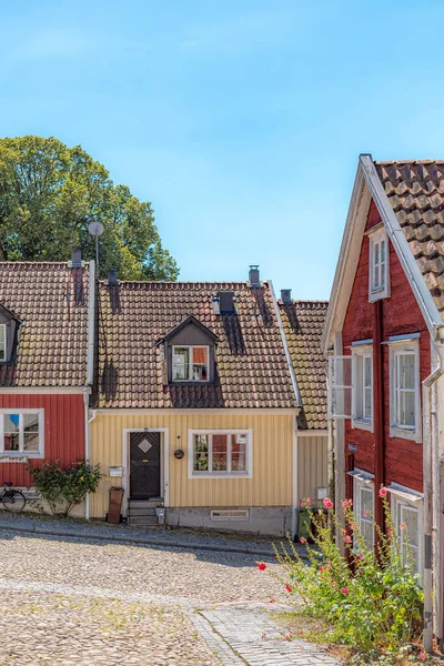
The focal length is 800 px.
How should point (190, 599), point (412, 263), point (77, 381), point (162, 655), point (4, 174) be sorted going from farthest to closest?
point (4, 174) > point (77, 381) > point (190, 599) > point (412, 263) > point (162, 655)

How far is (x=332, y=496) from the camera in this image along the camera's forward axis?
57.7 ft

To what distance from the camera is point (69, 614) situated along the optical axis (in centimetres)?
1192

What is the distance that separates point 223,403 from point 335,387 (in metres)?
7.31

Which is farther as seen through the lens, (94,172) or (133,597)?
(94,172)

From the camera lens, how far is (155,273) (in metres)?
43.3

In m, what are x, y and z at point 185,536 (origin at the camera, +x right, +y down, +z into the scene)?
(-1.00, 5.66, 22.27)

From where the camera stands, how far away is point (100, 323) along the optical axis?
25.7 metres

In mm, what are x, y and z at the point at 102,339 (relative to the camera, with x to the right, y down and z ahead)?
(-3750, 192, 25188)

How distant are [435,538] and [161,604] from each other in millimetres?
5029

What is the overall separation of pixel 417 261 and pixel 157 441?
13.5m

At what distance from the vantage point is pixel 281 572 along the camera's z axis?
61.3ft

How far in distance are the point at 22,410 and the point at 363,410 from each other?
11.2 m

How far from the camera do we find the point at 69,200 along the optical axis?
3981cm

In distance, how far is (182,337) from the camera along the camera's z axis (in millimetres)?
24281

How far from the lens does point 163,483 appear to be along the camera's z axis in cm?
2359

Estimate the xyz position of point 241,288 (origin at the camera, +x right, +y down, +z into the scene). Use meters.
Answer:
(0.67, -1.54, 27.50)

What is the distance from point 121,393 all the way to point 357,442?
367 inches

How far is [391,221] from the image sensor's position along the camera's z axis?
1314cm

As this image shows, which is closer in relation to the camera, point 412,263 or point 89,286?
point 412,263

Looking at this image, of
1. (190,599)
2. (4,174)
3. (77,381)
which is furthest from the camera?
(4,174)

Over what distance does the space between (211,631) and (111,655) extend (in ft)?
6.98
